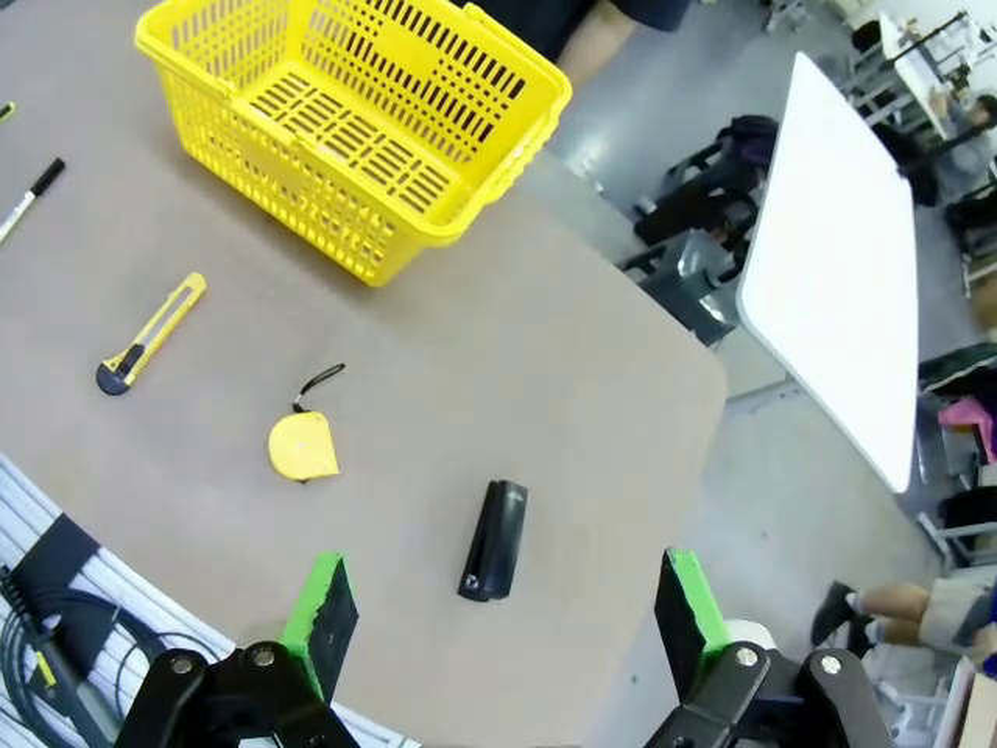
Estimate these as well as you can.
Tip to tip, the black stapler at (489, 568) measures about 0.116 meters.
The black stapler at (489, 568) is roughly 0.045 meters across.
